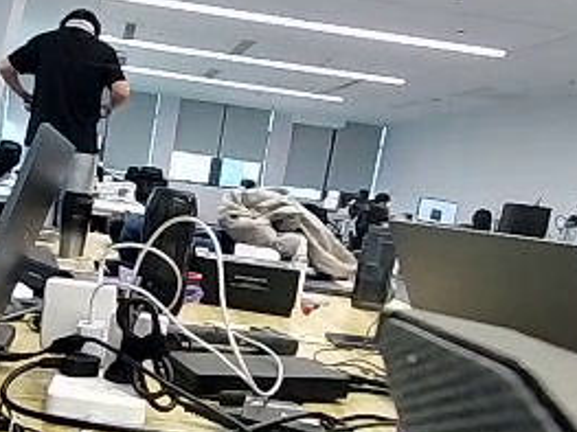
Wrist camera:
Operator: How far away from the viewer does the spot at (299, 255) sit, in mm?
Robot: 1683 mm.
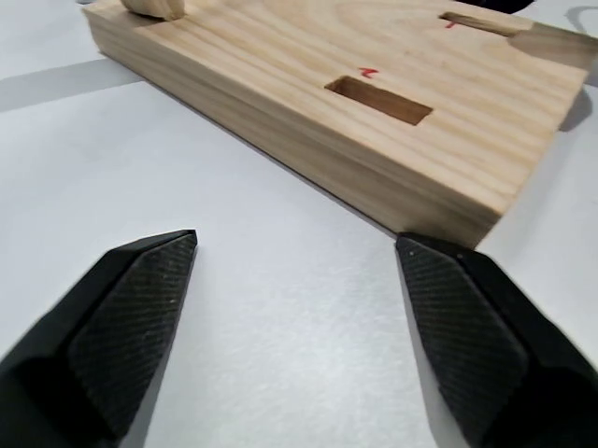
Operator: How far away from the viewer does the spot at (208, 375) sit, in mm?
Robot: 79 mm.
